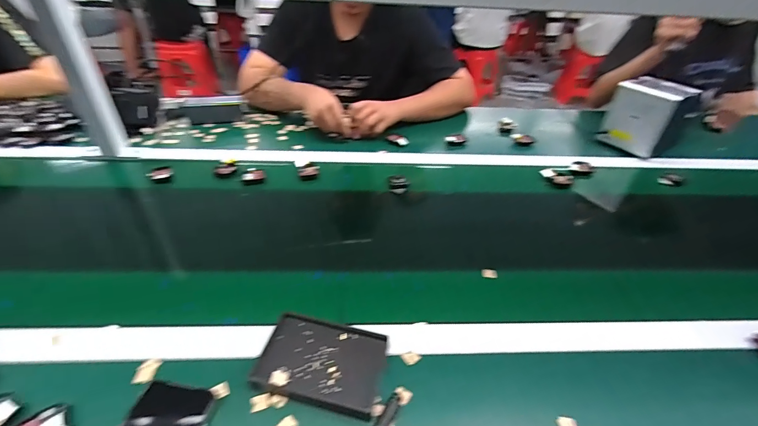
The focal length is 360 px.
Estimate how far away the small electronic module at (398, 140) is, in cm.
85.6
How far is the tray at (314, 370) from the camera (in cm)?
41.7
